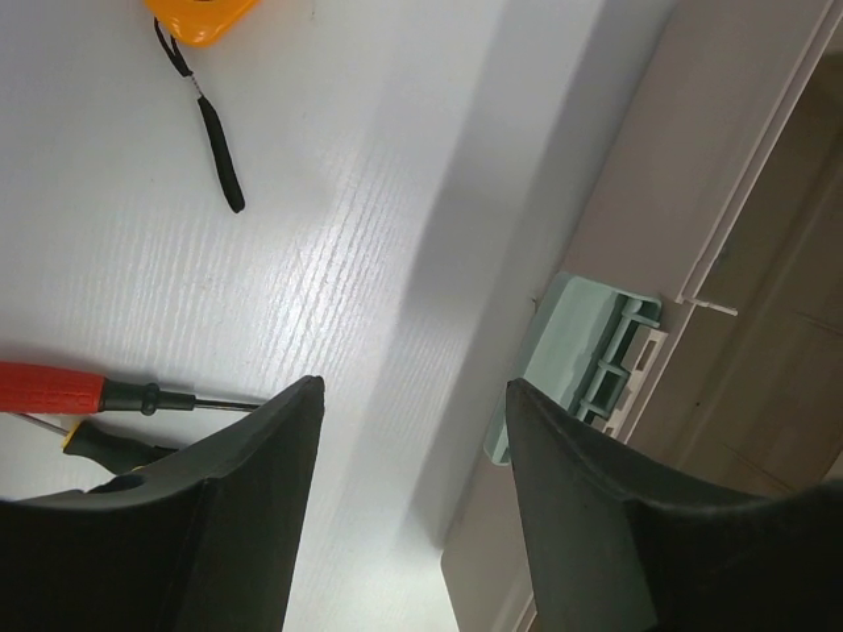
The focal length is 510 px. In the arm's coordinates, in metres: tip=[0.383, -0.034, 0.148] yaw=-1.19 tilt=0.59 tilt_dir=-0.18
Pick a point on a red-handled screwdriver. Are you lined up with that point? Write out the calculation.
Red-handled screwdriver: at (30, 387)
Where the gripper would land: (328, 266)
Gap right in the image ≈ -0.141 m
Gap up in the image ≈ -0.040 m
Image right, in the arm's axes = (cos(yaw), sin(yaw)) = (cos(-1.19), sin(-1.19)) = (0.372, -0.928)
Image up, in the arm's axes = (-sin(yaw), cos(yaw)) = (0.928, 0.372)
Move = gap right * image right + gap up * image up = -0.141 * (0.372, -0.928) + (-0.040) * (0.928, 0.372) = (-0.090, 0.116) m
Goal = tip + move = (0.383, -0.034) + (-0.090, 0.116) = (0.293, 0.082) m
Distance to move = sqrt((-0.090)^2 + 0.116^2) = 0.147 m
Lined up (within 0.02 m)? 0.147 >= 0.02, so no
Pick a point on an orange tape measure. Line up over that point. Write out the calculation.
Orange tape measure: at (198, 23)
Where the gripper would land: (328, 266)
Gap right in the image ≈ -0.048 m
Gap up in the image ≈ 0.108 m
Image right, in the arm's axes = (cos(yaw), sin(yaw)) = (cos(-1.19), sin(-1.19)) = (0.372, -0.928)
Image up, in the arm's axes = (-sin(yaw), cos(yaw)) = (0.928, 0.372)
Move = gap right * image right + gap up * image up = -0.048 * (0.372, -0.928) + 0.108 * (0.928, 0.372) = (0.082, 0.085) m
Goal = tip + move = (0.383, -0.034) + (0.082, 0.085) = (0.465, 0.051) m
Distance to move = sqrt(0.082^2 + 0.085^2) = 0.118 m
Lined up before moving (within 0.02 m)? 0.118 >= 0.02, so no
